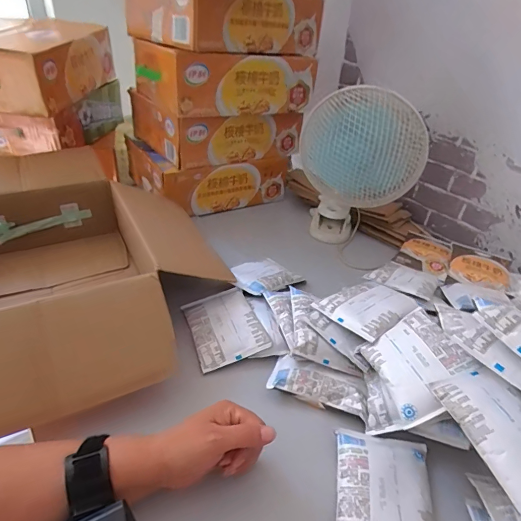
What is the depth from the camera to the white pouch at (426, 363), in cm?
43.4
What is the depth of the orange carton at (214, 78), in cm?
81.6
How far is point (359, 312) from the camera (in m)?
0.52
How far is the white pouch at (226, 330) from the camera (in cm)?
56.2
